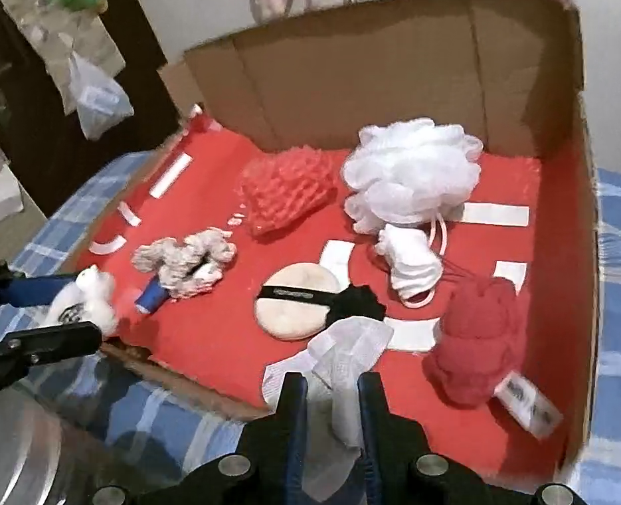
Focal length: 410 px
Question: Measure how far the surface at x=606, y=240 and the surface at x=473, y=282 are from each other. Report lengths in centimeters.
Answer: About 11.4 cm, straight-line.

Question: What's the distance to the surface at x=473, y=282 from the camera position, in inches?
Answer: I'd say 8.1 in.

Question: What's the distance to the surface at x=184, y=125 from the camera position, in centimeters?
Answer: Roughly 39.3 cm.

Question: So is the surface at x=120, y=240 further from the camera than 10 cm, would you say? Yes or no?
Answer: Yes.

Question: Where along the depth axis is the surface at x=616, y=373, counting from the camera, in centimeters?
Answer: 16.1 cm from the camera.

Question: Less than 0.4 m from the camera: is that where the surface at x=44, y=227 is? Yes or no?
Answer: No.

